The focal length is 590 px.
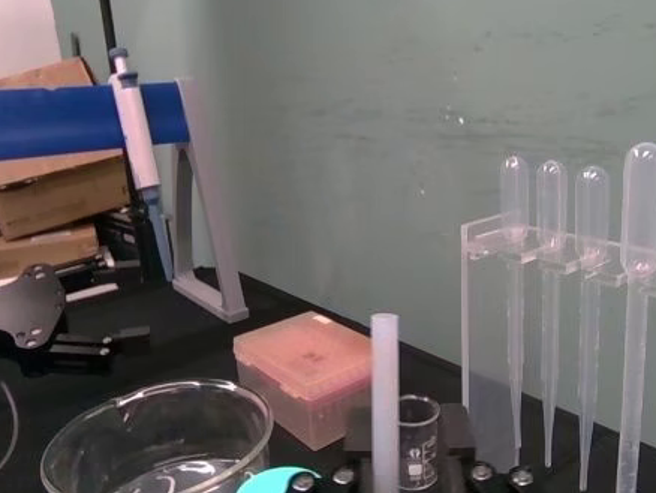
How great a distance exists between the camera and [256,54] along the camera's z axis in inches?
47.20

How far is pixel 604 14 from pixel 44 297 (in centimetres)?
60.2

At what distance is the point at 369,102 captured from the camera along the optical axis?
3.140ft

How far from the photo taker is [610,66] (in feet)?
2.031

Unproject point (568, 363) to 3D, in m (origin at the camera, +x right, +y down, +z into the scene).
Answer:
(0.284, 0.138, 0.683)

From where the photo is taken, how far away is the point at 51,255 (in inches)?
65.94

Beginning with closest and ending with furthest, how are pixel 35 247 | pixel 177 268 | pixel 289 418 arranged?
pixel 289 418
pixel 177 268
pixel 35 247

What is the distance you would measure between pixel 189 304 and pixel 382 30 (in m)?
0.499

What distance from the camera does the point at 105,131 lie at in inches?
24.22

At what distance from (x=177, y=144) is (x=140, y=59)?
1155 millimetres

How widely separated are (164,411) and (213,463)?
1.43 inches

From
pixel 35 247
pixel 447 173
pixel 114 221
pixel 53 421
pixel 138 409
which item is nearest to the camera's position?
pixel 138 409

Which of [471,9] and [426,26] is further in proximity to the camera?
[426,26]

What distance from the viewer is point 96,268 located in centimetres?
45.2

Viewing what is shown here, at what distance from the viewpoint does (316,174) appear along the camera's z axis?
1128 mm

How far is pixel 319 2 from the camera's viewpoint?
0.997m

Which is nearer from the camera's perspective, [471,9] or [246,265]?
[471,9]

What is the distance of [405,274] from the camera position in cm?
98.4

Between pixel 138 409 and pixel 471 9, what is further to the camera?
pixel 471 9

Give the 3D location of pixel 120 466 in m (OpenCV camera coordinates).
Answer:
(-0.099, 0.106, 0.295)

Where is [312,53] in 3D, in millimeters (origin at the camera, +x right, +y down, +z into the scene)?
(-27, -347, 1047)

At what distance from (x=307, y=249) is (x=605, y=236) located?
3.233 ft

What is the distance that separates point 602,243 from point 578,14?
49.7 cm
